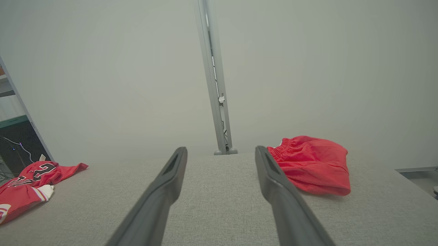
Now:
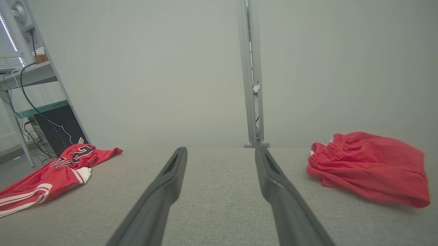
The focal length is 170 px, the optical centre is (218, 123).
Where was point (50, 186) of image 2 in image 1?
[8, 206]
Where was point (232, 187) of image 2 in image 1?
[194, 192]
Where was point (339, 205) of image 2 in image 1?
hidden
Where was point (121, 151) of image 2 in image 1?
[86, 166]
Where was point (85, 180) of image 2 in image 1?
[47, 198]
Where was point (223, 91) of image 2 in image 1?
[191, 102]
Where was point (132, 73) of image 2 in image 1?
[99, 86]
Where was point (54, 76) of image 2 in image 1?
[11, 90]
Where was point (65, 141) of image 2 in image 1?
[24, 160]
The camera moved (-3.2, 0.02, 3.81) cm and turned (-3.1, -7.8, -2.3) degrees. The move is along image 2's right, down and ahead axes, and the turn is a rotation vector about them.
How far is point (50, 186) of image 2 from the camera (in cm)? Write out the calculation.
Match in image 1: (8, 206)
Lens distortion: too large to triangulate
Depth by eye ≈ 37.7 cm
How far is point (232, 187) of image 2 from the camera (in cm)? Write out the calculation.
Match in image 1: (194, 192)
Lens distortion: small
Without the rotation = (194, 192) rotated by (3.1, 7.8, 2.3) degrees = (215, 180)
Parallax in x = 215 - 232 = -17 px
Pixels from centre = 215 - 218 = -3 px
Depth = (focal length * move right - pixels from centre * move ahead) / parallax = (170 * (-3.2) - (-3) * 3.81) / (-17) = (-544 - (-11.43)) / (-17) = -532.57 / (-17) = 31.3 cm
